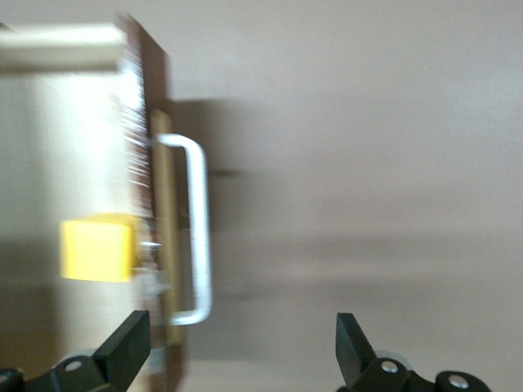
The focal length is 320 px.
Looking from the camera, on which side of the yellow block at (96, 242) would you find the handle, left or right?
Right.

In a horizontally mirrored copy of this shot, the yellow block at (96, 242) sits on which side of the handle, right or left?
Right.

